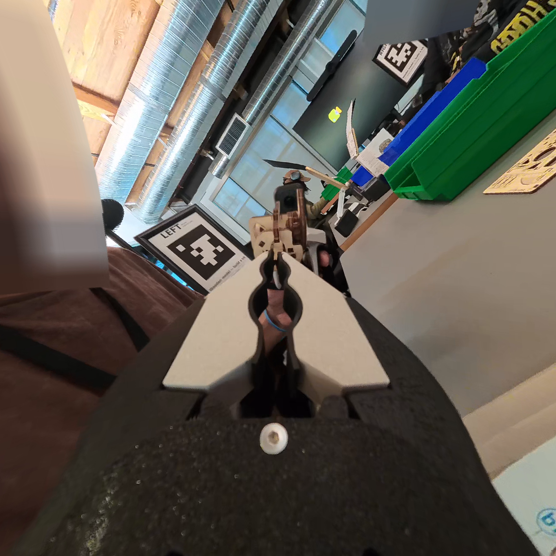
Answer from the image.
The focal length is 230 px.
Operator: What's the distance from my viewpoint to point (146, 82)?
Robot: About 91.1 inches.
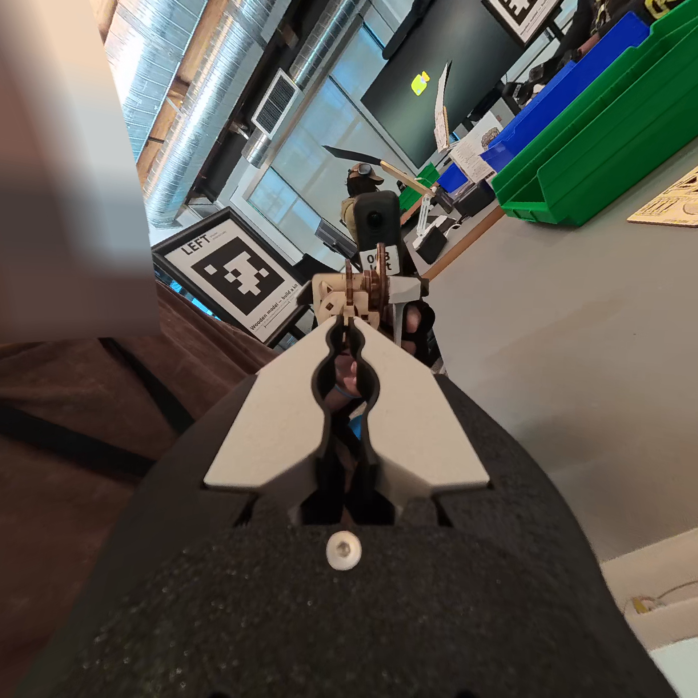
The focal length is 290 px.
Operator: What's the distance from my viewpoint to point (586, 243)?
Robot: About 14.4 inches.
